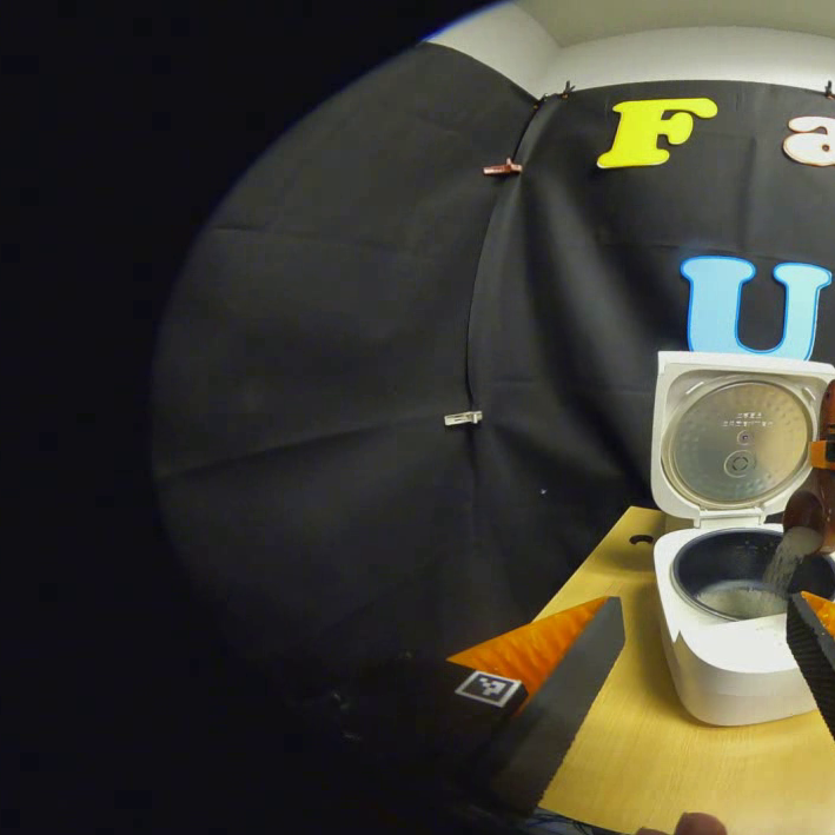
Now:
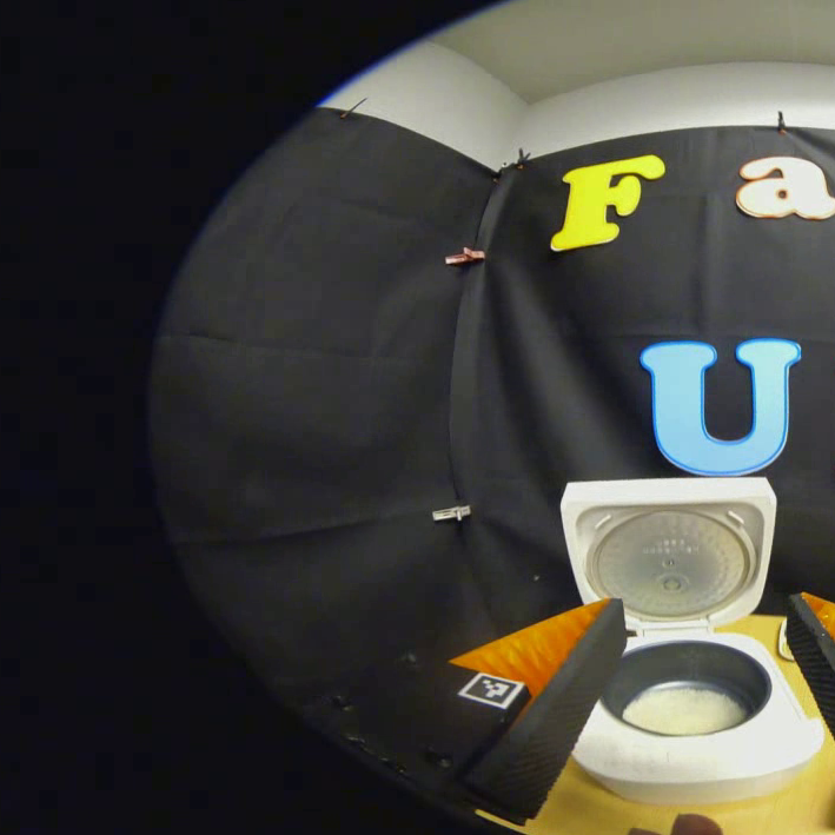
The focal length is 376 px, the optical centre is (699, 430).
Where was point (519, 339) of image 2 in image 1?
[554, 245]
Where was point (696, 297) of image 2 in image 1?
[740, 219]
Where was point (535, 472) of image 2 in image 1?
[555, 374]
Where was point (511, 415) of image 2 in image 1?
[537, 318]
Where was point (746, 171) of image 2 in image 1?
[793, 124]
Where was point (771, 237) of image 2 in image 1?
[813, 181]
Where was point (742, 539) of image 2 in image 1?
[810, 418]
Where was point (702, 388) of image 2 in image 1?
[738, 299]
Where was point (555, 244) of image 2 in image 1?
[602, 162]
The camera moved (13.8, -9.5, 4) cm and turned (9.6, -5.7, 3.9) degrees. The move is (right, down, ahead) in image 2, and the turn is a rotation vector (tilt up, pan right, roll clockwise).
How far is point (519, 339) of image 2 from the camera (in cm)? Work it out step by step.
In image 1: (554, 245)
Lens distortion: too large to triangulate
Estimated depth ≈ 80.3 cm
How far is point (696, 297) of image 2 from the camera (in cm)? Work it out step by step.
In image 1: (740, 219)
Lens distortion: too large to triangulate
Estimated depth ≈ 74.0 cm
